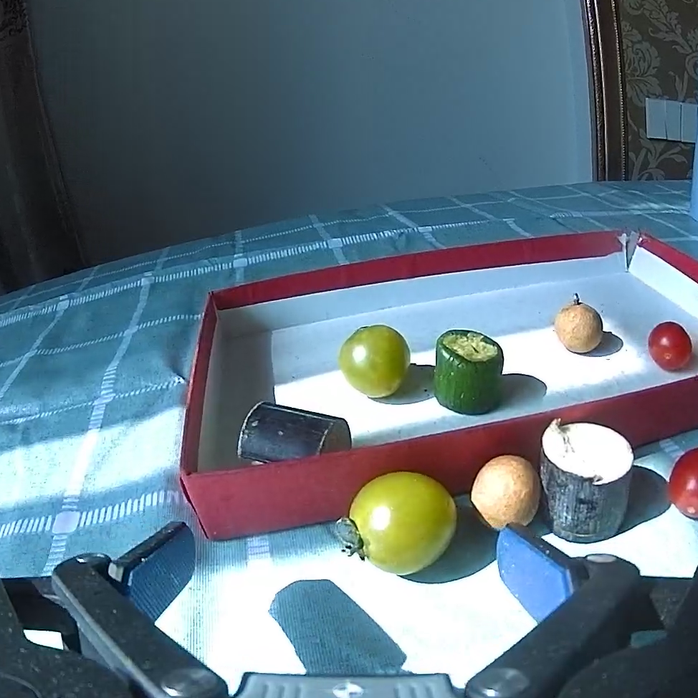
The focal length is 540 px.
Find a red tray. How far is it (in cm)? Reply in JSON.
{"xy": [271, 337], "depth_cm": 33.6}
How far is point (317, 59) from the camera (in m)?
0.95
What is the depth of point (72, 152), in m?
1.05
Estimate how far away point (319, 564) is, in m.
0.18
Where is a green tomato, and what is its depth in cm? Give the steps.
Position in the image: (375, 357)
Opposite edges: (351, 335), (400, 385)
Span in the image = sqrt((400 - 351)^2 + (385 - 335)^2) = 70 px
Real span ≈ 3.3 cm
Distance = focal length * real span / span in the image = 540 * 3.3 / 70 = 25.5 cm
